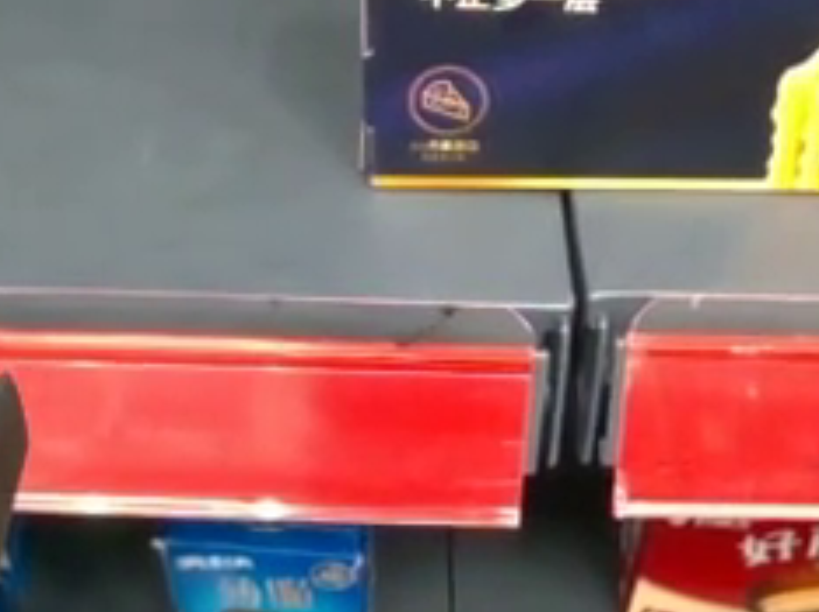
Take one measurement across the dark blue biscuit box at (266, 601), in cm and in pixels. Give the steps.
Real size ≈ 9.3 cm
Opposite edges: (176, 601), (369, 601)
Size in pixels = 369 − 176 = 193 px
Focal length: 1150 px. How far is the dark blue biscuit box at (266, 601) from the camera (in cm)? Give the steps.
Distance from the camera = focal length × real size / size in pixels = 1150 × 9.3 / 193 = 55.4 cm
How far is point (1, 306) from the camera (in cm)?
23.7
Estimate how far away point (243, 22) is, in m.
0.30
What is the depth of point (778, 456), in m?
0.24
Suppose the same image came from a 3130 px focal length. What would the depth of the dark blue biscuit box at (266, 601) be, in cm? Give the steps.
Distance from the camera = focal length × real size / size in pixels = 3130 × 9.3 / 193 = 150.8 cm
